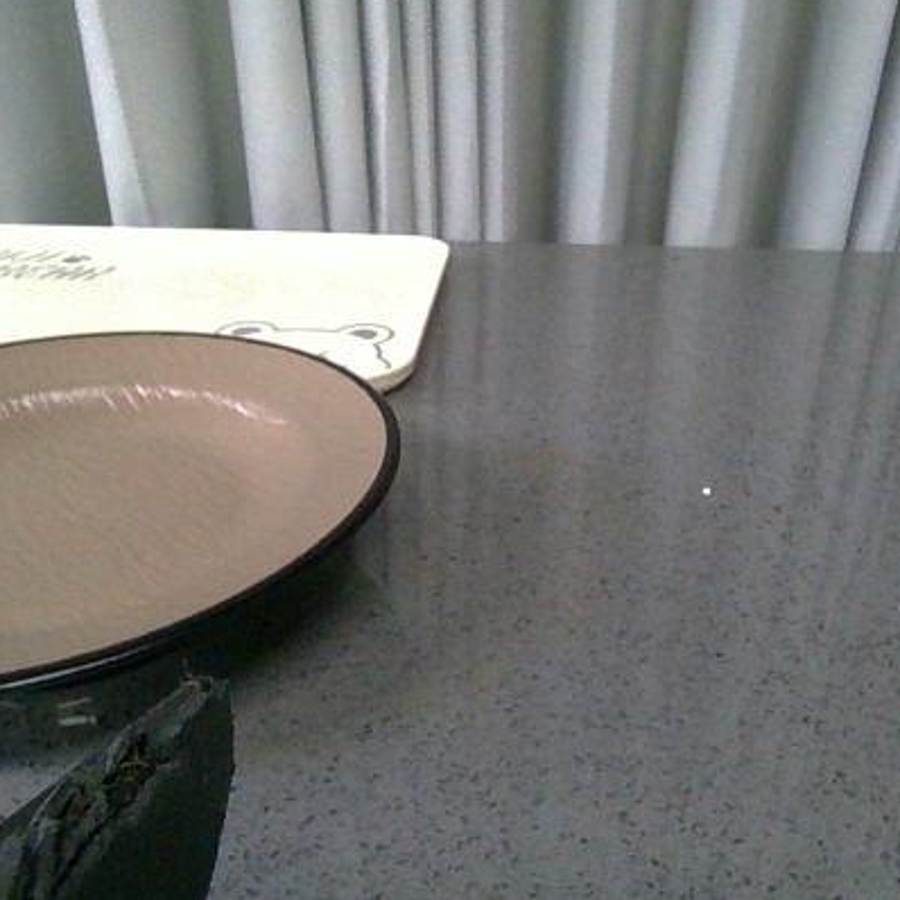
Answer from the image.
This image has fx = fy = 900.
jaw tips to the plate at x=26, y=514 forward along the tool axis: 19.6 cm.
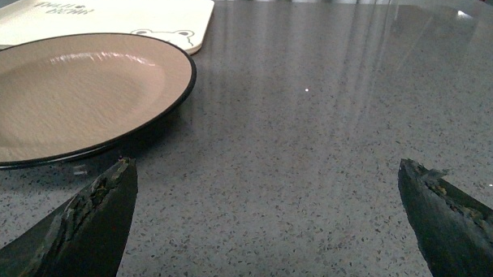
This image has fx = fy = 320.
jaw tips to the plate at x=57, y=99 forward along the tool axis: 19.5 cm.
